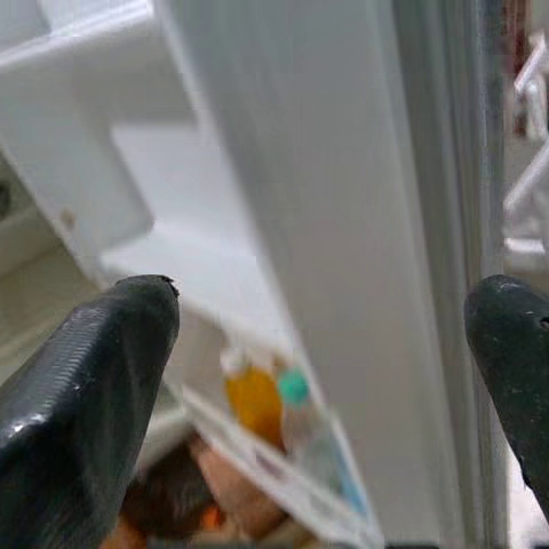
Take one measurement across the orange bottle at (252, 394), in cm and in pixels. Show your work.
True span ≈ 11.0 cm
Edges: (239, 349), (267, 442)
Apparent span = √((267 − 239)² + (442 − 349)²) = 97 px
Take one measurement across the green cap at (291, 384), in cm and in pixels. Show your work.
True span ≈ 3.1 cm
Edges: (288, 373), (298, 403)
Apparent span = √((298 − 288)² + (403 − 373)²) = 32 px
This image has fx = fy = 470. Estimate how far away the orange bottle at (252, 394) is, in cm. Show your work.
Depth = focal length × true span ÷ apparent span = 470 × 11.0 ÷ 97 = 53.3 cm
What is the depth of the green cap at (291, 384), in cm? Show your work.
Depth = focal length × true span ÷ apparent span = 470 × 3.1 ÷ 32 = 45.5 cm
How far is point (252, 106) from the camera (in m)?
0.196
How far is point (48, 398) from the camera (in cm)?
5.9
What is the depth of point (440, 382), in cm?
33.1
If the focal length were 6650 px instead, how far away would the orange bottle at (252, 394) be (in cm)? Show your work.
Depth = focal length × true span ÷ apparent span = 6650 × 11.0 ÷ 97 = 754.1 cm
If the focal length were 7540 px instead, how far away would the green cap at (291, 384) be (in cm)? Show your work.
Depth = focal length × true span ÷ apparent span = 7540 × 3.1 ÷ 32 = 730.4 cm
